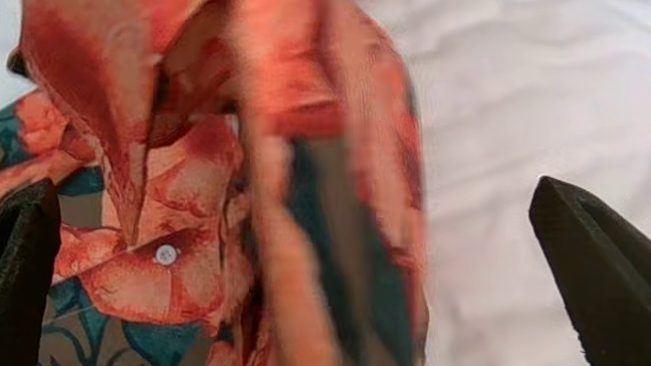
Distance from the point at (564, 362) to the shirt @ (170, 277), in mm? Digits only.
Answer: 226
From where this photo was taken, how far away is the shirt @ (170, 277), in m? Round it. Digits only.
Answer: 0.38
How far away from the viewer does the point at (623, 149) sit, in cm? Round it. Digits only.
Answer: 41
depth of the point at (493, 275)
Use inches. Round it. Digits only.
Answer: 15
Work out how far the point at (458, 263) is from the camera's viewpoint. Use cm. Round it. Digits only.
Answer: 38
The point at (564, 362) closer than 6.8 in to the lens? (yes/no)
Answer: No.
